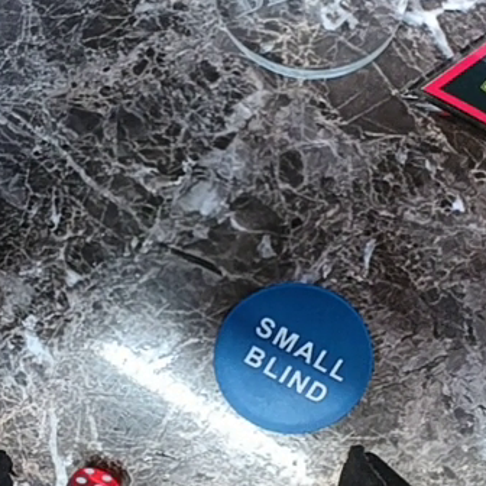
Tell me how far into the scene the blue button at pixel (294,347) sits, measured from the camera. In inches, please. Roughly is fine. 6 inches
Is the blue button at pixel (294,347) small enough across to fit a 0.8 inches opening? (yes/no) no
